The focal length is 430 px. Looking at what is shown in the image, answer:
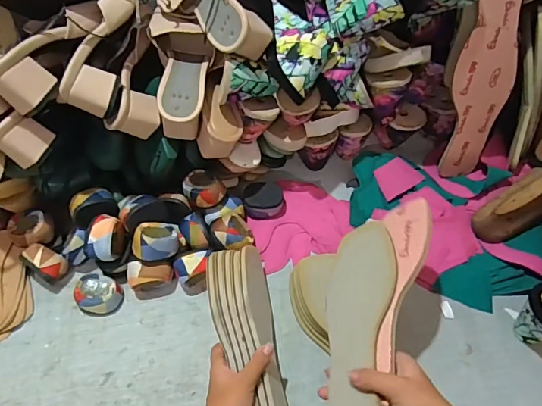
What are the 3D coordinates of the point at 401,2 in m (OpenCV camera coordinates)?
(0.151, -0.233, 0.498)

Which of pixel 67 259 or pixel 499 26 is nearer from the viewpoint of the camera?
pixel 499 26

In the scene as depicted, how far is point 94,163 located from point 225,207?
0.20 meters

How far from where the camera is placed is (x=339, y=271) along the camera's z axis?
510mm

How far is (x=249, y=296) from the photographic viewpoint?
1.673 feet

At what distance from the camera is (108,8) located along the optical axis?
1.689 feet

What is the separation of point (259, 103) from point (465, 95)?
11.21 inches

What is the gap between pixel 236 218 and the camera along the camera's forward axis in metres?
0.63

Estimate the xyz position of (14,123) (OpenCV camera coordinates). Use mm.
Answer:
(-303, -95, 499)

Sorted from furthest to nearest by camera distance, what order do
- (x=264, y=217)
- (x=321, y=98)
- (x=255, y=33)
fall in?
(x=264, y=217) > (x=321, y=98) > (x=255, y=33)

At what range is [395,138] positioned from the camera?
0.71 m

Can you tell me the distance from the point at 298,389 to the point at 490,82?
1.562 ft

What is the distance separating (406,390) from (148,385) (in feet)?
1.05

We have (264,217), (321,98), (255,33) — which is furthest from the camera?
(264,217)

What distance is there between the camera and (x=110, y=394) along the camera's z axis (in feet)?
1.76

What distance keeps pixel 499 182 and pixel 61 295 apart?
690 millimetres

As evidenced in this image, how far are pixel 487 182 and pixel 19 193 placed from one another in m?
0.69

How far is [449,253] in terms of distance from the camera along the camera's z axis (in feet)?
2.03

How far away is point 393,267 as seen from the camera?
471mm

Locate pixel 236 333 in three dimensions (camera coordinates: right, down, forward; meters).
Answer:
(-0.039, 0.151, 0.494)

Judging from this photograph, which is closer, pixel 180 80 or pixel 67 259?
pixel 180 80

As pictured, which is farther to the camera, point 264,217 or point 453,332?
point 264,217

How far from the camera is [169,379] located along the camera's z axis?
21.54 inches
